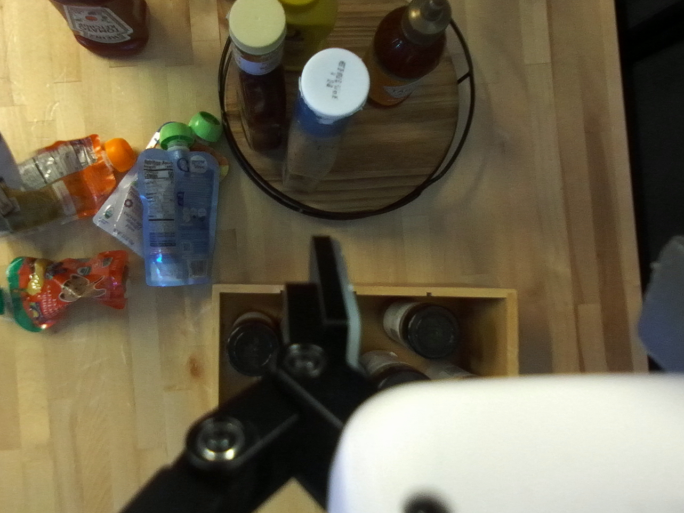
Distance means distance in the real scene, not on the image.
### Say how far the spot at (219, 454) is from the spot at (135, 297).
472 millimeters

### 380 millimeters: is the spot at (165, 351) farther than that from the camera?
yes

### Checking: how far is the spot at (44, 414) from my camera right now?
518 millimeters

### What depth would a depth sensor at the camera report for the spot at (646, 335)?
169 millimeters

